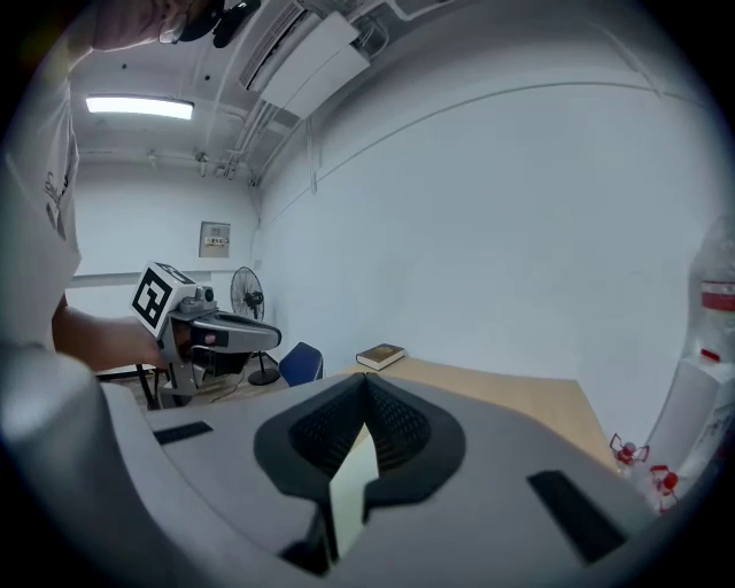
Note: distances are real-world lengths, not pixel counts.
The straight-line distance between point (510, 169) and point (496, 159) is eight centimetres.
The straight-line distance between point (425, 190) and point (237, 296) is two hundred thirty-three centimetres.
The straight-line distance between point (330, 273) and point (329, 188) is seventy-two centimetres.
The depth of point (496, 159) is fifty-six centimetres.
Seen from the camera, point (330, 273) lies at a depth of one hundred thirty-one centimetres.
The camera depth at point (329, 188) is one hundred thirty centimetres.
